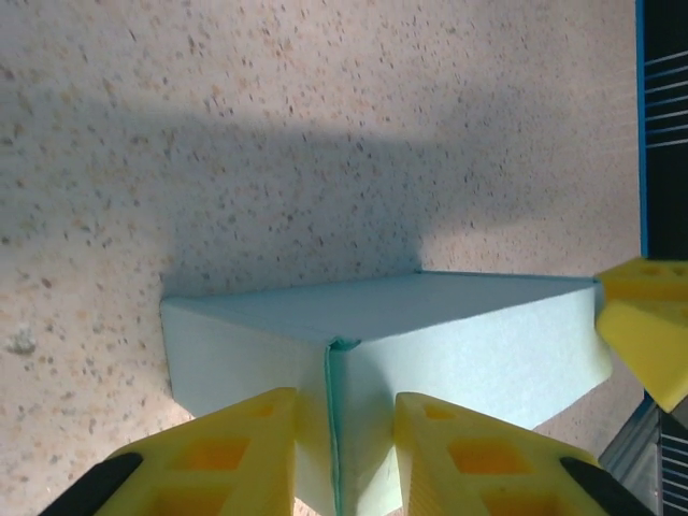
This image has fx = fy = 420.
1. How far is the box at 473,344 to the point at 334,52, in m?
~0.164 meters
2. The point at 440,60 or the box at 473,344: which one is nearer the camera?
the box at 473,344
3. I want to know how far the point at 334,52 is from the camera. [m]
~0.210 meters
4. Tell me how far into the scene the point at 605,324 sits, measured from the camera. [m]
~0.168 meters
5. distance from camera to the point at 42,489, in m?
~0.136 meters
6. By how much does the camera's distance to the point at 497,206 exceed its distance to the point at 613,344, in m?
~0.147 meters
